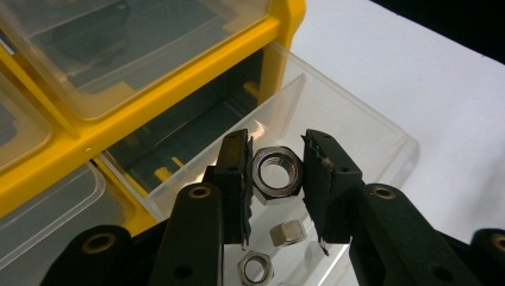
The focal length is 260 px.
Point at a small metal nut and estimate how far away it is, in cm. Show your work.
Pixel: (253, 256)
Edges: (238, 268), (272, 268)
Span in the image = 272 - 238 = 34 px
Physical span ≈ 2.0 cm
Depth = focal length × physical span / span in the image = 260 × 2.0 / 34 = 15.3 cm
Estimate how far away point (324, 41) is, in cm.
33.6
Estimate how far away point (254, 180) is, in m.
0.090
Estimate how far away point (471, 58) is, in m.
0.337
